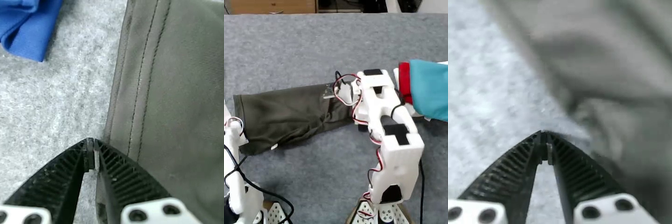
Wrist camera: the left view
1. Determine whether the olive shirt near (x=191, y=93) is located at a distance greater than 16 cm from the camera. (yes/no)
no
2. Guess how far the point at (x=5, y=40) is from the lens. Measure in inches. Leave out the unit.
5
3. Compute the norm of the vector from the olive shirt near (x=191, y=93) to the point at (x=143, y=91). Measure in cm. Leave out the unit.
3
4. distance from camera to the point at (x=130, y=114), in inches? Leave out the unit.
5
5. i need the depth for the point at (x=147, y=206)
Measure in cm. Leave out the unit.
8
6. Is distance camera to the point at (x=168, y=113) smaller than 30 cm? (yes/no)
yes
